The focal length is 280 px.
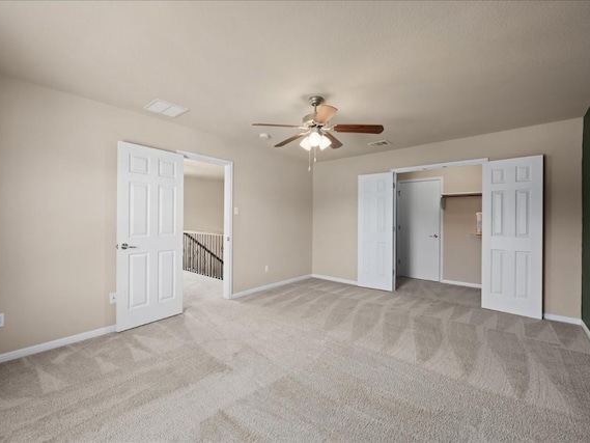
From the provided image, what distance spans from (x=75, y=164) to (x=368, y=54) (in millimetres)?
2967

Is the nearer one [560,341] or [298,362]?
[298,362]

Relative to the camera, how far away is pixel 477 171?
17.9 feet

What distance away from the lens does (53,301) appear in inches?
107

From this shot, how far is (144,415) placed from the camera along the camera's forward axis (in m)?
1.82

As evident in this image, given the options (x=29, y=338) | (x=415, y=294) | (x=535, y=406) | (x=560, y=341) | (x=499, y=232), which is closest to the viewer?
(x=535, y=406)

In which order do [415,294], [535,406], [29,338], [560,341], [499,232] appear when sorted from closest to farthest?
[535,406], [29,338], [560,341], [499,232], [415,294]

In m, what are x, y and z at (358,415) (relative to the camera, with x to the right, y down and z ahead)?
(0.41, 1.28, 1.90)

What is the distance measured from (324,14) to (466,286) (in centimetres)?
546

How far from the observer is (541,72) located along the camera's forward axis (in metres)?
2.51

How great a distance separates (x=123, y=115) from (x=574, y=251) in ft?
18.7

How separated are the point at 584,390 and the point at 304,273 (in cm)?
422

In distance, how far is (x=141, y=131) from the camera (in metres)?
3.36

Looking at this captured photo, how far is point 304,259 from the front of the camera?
5.95 meters

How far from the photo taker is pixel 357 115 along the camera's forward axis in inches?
135

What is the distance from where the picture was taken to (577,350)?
292 centimetres

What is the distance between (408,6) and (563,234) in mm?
3690

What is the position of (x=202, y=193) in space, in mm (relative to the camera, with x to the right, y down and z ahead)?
(-2975, -895, 8994)

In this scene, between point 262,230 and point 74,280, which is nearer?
point 74,280

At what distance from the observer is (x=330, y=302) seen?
4375 millimetres

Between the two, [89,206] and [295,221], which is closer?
[89,206]

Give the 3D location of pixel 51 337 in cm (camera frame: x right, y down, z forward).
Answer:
(-239, 114, 269)

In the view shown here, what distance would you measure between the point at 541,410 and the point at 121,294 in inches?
150
